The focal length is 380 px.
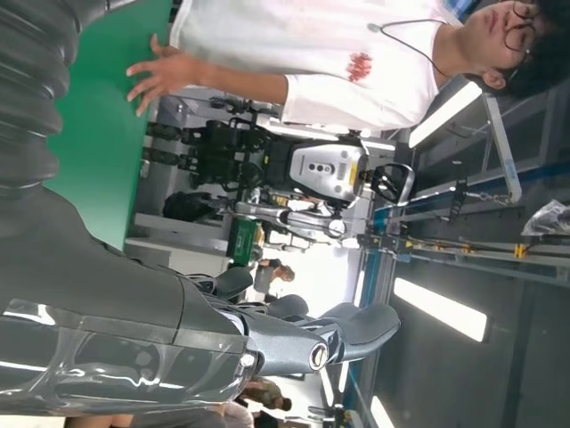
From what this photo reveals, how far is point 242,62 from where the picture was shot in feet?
3.353

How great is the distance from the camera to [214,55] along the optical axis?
1.020 meters

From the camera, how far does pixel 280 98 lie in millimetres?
972

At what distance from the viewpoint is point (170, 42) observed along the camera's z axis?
1.012 metres

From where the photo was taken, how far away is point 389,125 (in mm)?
1088

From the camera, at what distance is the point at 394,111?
1069 millimetres

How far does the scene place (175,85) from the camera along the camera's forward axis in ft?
2.972
